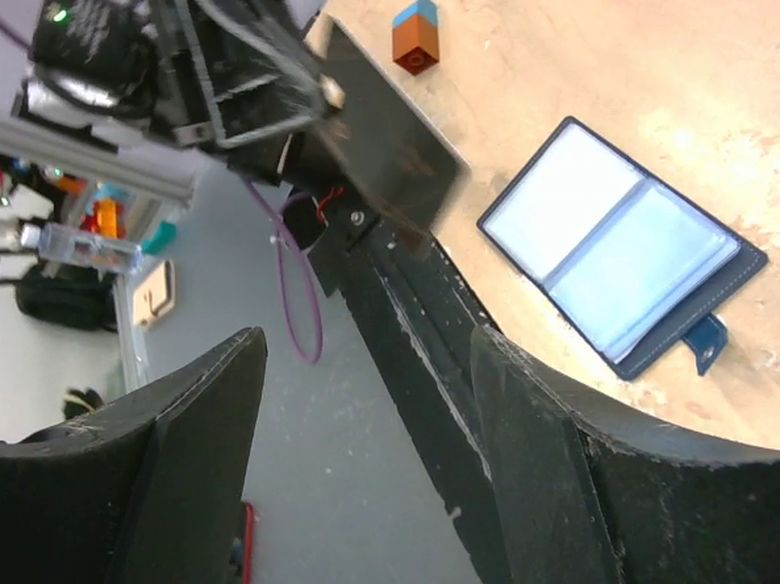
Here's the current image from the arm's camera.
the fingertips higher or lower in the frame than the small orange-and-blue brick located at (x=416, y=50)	Lower.
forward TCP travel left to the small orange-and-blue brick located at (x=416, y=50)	38.0 cm.
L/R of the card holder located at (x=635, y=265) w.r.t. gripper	Right.
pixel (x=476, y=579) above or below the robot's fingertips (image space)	Below.
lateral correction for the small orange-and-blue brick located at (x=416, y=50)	Right.
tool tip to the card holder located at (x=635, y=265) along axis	12.2 cm.
